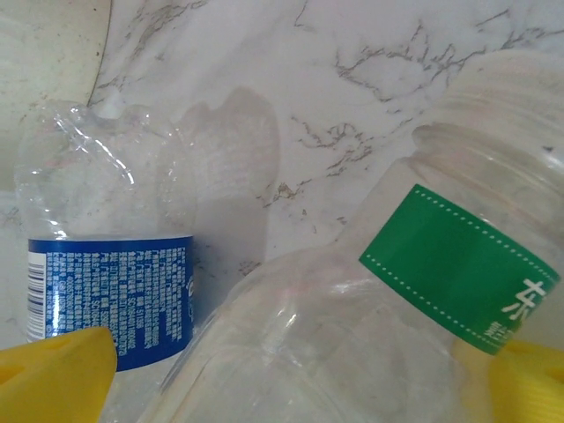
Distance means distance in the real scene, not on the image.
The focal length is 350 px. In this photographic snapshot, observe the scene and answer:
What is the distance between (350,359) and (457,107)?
8.0 cm

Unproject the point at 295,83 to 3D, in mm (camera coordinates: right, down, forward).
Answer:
(5, -49, 130)

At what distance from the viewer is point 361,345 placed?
0.336 ft

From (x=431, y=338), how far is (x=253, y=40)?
0.128 meters

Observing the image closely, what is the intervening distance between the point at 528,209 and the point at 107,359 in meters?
0.115

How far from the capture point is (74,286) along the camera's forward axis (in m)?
0.105

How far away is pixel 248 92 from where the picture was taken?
142 mm

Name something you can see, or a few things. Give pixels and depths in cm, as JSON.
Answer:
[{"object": "crumpled blue-labelled bottle", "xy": [106, 273], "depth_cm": 10.7}, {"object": "green-labelled bottle", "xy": [352, 335], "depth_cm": 10.4}]

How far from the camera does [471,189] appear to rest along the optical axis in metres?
0.094

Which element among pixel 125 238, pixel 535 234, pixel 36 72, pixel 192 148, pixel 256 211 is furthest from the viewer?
pixel 36 72

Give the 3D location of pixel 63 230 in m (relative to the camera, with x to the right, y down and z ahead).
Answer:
(-0.072, 0.005, 0.113)

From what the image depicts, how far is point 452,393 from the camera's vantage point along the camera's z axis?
0.093 meters

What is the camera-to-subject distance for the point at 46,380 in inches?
2.67

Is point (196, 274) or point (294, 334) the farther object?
point (196, 274)

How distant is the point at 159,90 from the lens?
175 millimetres

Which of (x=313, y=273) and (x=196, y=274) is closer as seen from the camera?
(x=313, y=273)

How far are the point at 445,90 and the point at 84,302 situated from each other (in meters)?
0.126

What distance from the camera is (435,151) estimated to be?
101 millimetres
